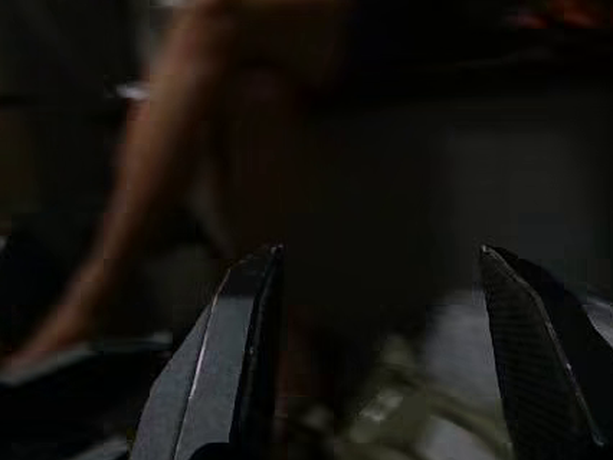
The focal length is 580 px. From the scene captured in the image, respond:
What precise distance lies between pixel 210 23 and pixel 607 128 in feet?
2.053

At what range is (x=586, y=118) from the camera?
88.9 cm

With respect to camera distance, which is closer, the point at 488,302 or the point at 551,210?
the point at 488,302

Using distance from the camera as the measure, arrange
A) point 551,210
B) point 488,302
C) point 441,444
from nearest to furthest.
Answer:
point 488,302
point 441,444
point 551,210

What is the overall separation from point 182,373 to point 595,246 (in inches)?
39.80

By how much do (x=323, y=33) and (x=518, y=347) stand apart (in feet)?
2.627

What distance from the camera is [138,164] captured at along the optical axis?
75.1cm

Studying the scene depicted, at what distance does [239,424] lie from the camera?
73 millimetres

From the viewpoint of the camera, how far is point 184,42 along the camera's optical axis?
740mm

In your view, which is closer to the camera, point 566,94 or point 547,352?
point 547,352

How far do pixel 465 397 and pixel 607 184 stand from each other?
0.412 metres

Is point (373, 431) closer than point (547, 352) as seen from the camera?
No

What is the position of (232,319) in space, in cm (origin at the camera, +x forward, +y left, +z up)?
(8.5, 1.0, -1.3)

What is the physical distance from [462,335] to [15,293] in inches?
28.16

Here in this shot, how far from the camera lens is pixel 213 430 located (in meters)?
0.071

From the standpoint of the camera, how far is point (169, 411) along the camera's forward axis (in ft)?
0.242

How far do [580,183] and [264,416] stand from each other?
3.173 ft

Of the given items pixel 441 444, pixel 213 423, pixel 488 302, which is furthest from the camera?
pixel 441 444

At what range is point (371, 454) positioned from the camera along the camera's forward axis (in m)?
0.783

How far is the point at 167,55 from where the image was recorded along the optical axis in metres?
0.754

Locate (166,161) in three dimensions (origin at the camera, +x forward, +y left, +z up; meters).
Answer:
(0.746, 0.178, 0.089)

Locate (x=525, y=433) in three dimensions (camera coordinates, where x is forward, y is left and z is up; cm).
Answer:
(8.6, -3.2, -3.0)

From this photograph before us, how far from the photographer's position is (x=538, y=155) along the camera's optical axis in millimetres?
942
